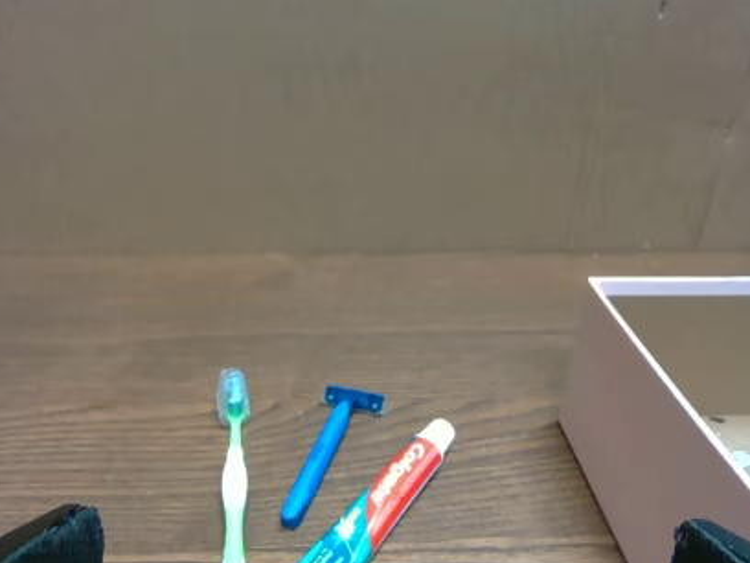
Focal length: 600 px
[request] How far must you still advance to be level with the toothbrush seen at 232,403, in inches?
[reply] About 9.5 inches, forward only.
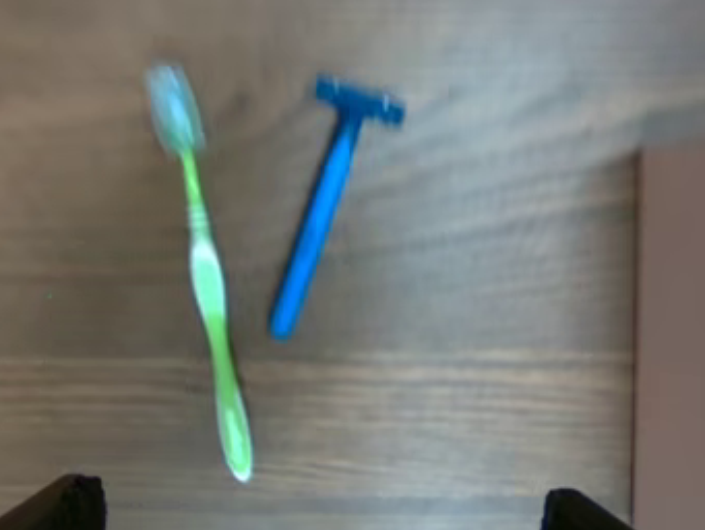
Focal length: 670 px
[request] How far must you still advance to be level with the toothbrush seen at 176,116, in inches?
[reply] About 8.0 inches, forward only.
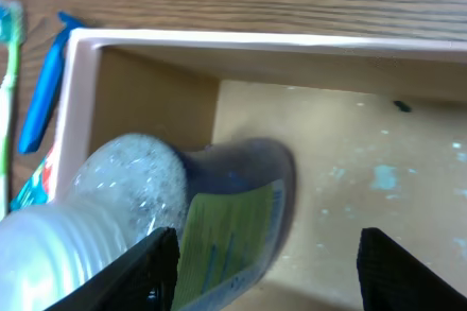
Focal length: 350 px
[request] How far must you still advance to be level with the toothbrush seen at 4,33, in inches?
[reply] About 8.0 inches, forward only.
